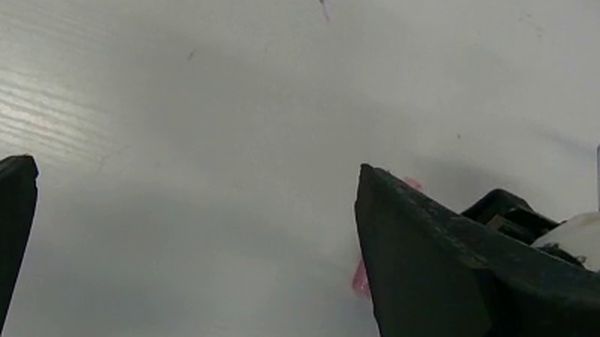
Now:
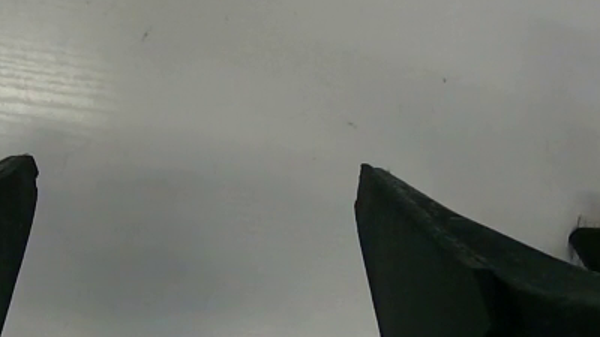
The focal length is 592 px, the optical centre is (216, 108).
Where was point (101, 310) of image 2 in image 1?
[114, 314]
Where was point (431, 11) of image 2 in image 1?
[453, 70]
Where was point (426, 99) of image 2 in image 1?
[441, 152]
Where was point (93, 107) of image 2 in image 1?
[133, 116]
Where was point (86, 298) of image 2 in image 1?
[101, 300]
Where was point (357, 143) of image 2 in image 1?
hidden
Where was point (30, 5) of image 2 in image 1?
[88, 13]
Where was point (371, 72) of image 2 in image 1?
[393, 120]
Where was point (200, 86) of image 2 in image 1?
[234, 110]
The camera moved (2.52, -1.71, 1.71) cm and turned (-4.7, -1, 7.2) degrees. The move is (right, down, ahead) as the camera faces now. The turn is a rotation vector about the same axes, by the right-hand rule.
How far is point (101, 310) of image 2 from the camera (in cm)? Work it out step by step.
Same point in image 1: (114, 314)
Lens distortion: small
With the camera's turn undone = (114, 314) rotated by (4.7, 1, -7.2) degrees = (150, 271)
Shift in x = 150 − 101 = 49 px
Pixels from centre = 150 − 216 = -66 px
Depth = (focal length × move right − pixels from centre × move ahead) ÷ shift = (592 × 2.52 − (-66) × 1.71) ÷ 49 = (1491.84 − (-112.86)) ÷ 49 = 1604.7 ÷ 49 = 32.7 cm
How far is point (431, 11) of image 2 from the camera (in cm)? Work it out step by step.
Same point in image 1: (453, 70)
Lens distortion: small
With the camera's turn undone = (453, 70) rotated by (4.7, 1, -7.2) degrees = (458, -10)
Shift in x = 458 − 431 = 27 px
Pixels from centre = 458 − 216 = 242 px
Depth = (focal length × move right − pixels from centre × move ahead) ÷ shift = (592 × 2.52 − 242 × 1.71) ÷ 27 = (1491.84 − 413.82) ÷ 27 = 1078.02 ÷ 27 = 39.9 cm
